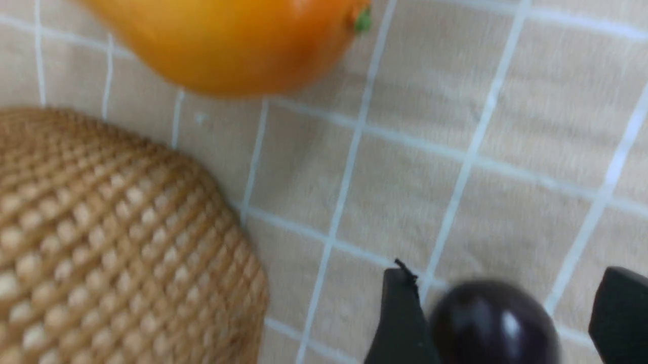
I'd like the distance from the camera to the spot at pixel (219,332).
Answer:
The spot at pixel (219,332) lies at roughly 15.9 cm from the camera.
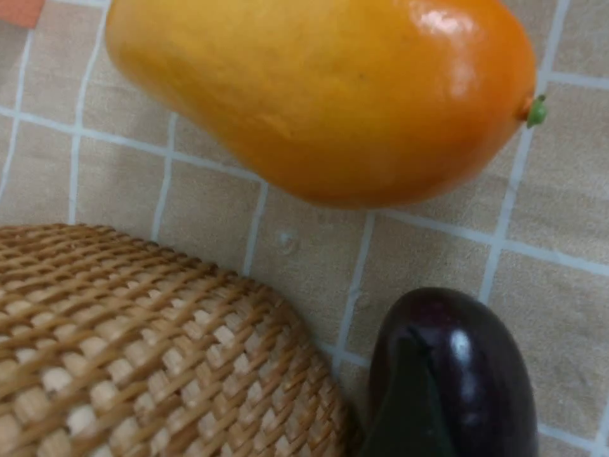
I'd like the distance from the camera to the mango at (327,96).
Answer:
The mango at (327,96) lies at roughly 12.4 cm from the camera.
